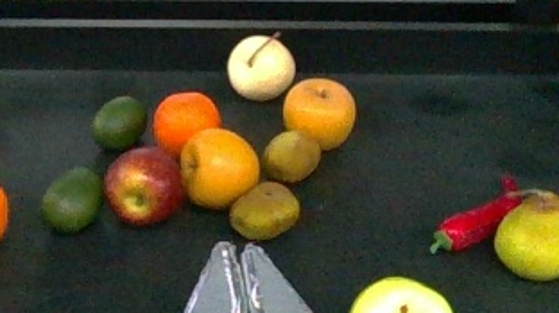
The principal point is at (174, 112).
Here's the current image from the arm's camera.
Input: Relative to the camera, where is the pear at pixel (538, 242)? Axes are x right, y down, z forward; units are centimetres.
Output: [33.0, 11.8, 64.1]
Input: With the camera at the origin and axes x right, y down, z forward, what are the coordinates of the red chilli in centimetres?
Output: [29.2, 11.4, 69.8]
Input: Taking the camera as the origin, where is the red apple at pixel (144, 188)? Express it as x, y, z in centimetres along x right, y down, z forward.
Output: [-2.9, 7.6, 71.0]
